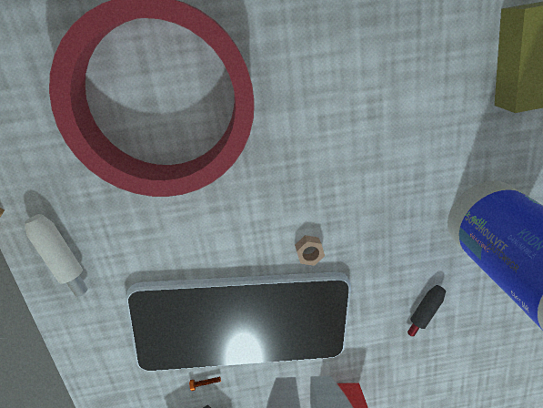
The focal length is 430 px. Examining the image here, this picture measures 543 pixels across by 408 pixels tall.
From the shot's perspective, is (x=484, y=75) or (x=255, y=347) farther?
(x=255, y=347)

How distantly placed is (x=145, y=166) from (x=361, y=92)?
0.125 m

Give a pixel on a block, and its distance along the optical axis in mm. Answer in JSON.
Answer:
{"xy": [530, 56], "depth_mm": 216}

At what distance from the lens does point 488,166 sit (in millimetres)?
261

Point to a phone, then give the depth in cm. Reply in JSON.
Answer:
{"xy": [237, 320], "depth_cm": 28.0}

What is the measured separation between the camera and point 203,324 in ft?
0.913

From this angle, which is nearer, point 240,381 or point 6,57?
point 6,57

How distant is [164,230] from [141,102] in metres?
0.077

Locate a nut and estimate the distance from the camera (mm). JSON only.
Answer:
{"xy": [312, 256], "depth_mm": 270}

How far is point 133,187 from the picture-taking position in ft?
0.713

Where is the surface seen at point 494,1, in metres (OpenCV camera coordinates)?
(0.116, -0.105, 0.221)

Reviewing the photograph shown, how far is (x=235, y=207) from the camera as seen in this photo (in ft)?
0.835

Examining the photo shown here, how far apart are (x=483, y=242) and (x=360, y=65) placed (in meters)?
0.119

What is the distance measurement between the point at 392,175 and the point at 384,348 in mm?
138

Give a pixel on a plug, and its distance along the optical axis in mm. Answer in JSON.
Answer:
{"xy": [55, 253], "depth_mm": 240}

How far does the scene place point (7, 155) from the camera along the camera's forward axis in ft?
0.747

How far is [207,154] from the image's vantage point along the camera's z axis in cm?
23.3

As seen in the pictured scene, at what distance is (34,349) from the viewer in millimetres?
285

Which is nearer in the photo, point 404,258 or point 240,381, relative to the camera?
point 404,258

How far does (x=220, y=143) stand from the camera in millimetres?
229

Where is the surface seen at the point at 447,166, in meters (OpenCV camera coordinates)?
(0.107, -0.023, 0.258)

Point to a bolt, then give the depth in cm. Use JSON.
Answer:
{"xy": [203, 382], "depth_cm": 30.4}
